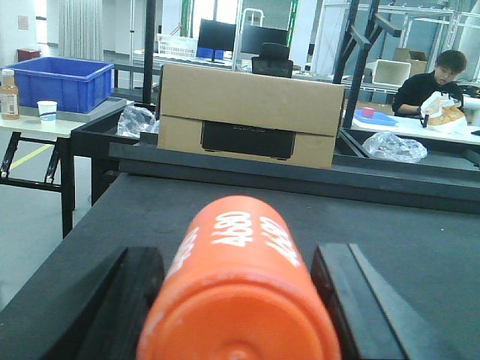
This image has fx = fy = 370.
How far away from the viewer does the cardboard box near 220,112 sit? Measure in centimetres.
Around 92.6 centimetres.

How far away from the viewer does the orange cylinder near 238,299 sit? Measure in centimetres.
Around 8.5 centimetres.

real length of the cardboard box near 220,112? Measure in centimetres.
Around 45.2 centimetres.

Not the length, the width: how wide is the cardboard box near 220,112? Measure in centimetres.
Around 21.0 centimetres.

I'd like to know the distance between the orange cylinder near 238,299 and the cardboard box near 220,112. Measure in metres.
Around 0.857 metres.

